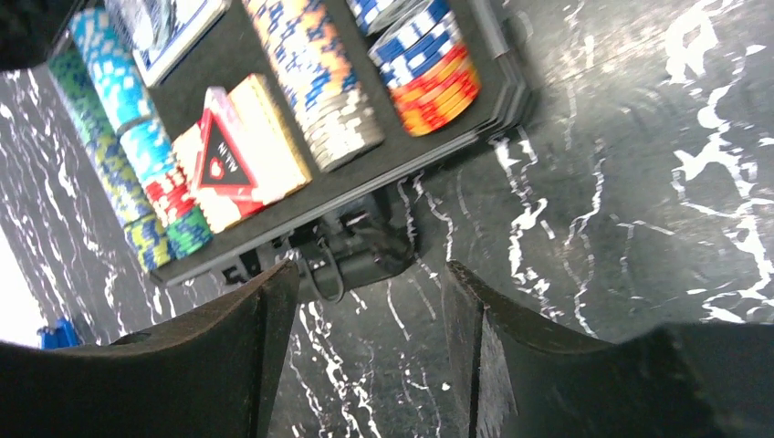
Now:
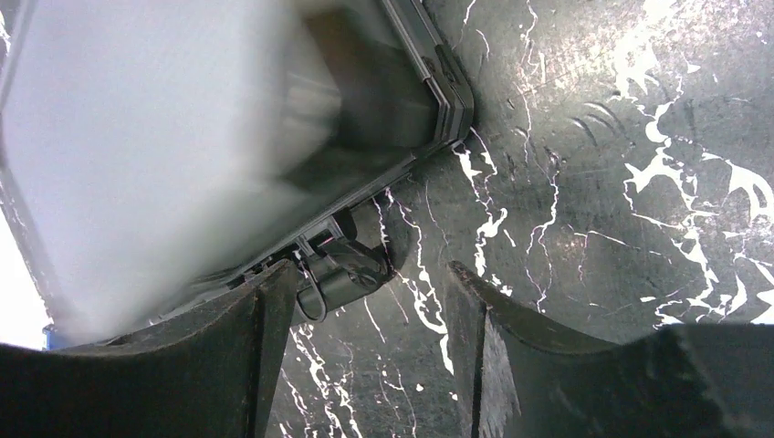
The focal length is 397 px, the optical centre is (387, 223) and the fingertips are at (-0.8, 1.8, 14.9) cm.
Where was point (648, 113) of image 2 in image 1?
[703, 97]
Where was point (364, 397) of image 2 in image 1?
[385, 397]
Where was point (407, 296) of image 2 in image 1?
[434, 292]
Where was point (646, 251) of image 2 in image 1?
[695, 241]
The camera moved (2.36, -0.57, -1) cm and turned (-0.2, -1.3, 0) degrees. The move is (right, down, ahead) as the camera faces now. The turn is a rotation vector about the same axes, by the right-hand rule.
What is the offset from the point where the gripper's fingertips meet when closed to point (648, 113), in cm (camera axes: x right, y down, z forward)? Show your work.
In image 1: (703, 97)
Lens distortion: small
Corrected for the turn = (703, 97) rotated by (0.2, 1.3, 0) degrees = (718, 93)
Disparity in x = 718 − 648 = 70 px
Pixels from centre = 718 − 387 = 331 px
Depth = (focal length × move right − pixels from centre × move ahead) / disparity = (397 × 2.36 − 331 × (-1)) / 70 = (936.92 − (-331)) / 70 = 1267.92 / 70 = 18.1 cm
Right of the camera = (x − centre x) × depth / focal length = (648 − 387) × 18.1 / 397 = 11.9 cm
Down from the camera = (y − centre y) × depth / focal length = (113 − 223) × 18.1 / 397 = -5.0 cm
From the fingertips = (right, down, depth) − fingertips = (11.9, -5.0, 18.1) − (-0.8, 1.8, 14.9) = (12.7, -6.8, 3.2) cm
Between the fingers? no
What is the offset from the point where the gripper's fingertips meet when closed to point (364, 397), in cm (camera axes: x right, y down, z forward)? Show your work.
In image 1: (385, 397)
Lens distortion: small
Corrected for the turn = (385, 397) rotated by (0.2, 1.3, 0) degrees = (394, 395)
Disparity in x = 394 − 364 = 30 px
Pixels from centre = 394 − 387 = 7 px
Depth = (focal length × move right − pixels from centre × move ahead) / disparity = (397 × 2.36 − 7 × (-1)) / 30 = (936.92 − (-7)) / 30 = 943.92 / 30 = 31.5 cm
Right of the camera = (x − centre x) × depth / focal length = (364 − 387) × 31.5 / 397 = -1.8 cm
Down from the camera = (y − centre y) × depth / focal length = (397 − 223) × 31.5 / 397 = 13.8 cm
From the fingertips = (right, down, depth) − fingertips = (-1.8, 13.8, 31.5) − (-0.8, 1.8, 14.9) = (-1.0, 12.0, 16.6) cm
Between the fingers? no
